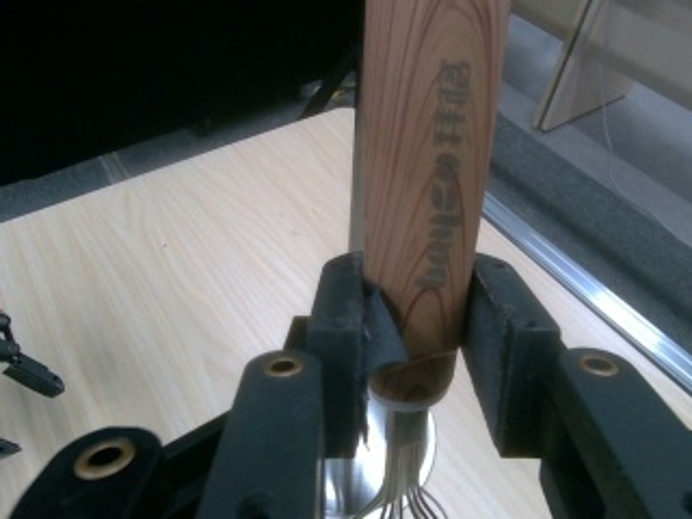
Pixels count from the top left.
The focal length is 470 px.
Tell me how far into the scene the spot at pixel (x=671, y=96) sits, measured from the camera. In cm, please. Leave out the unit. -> 129.7
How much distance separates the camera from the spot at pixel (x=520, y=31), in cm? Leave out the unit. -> 215.0
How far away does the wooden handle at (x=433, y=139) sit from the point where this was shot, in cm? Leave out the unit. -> 7.9
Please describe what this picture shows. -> A dark gripper holds a utensil by its wooden handle, with metal wires at its lower end, above a light wood-grain table.
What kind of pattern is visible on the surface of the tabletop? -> A light wood grain
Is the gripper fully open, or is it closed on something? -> Closed on an object
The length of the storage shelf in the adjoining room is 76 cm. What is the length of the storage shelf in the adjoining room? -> 76 cm
